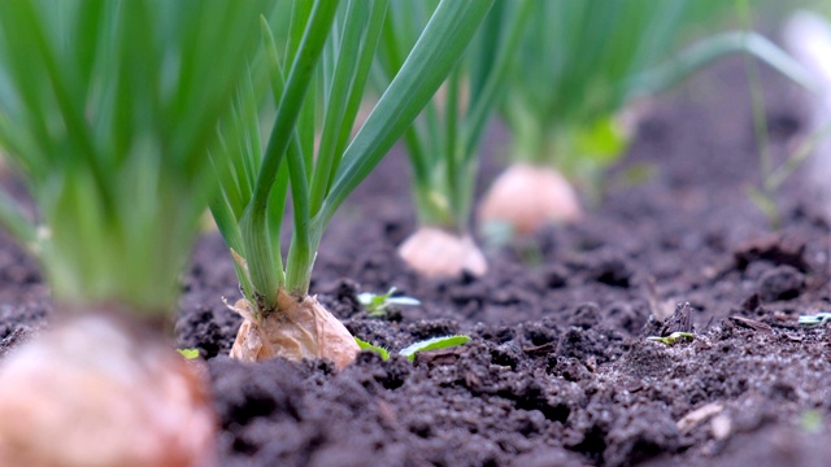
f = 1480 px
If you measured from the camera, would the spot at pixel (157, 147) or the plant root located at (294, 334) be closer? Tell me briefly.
The spot at pixel (157, 147) is nearer the lens.
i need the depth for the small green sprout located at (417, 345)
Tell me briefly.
Estimated at 43.1 cm.
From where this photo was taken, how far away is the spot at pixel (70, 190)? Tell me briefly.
Maybe 33.9 cm.
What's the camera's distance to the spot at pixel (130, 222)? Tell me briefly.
The camera is 34.3 cm from the spot at pixel (130, 222).
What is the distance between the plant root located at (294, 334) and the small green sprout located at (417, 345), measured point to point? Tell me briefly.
It's about 3.6 cm.
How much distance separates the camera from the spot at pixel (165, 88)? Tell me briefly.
The spot at pixel (165, 88) sits about 34.5 cm away.
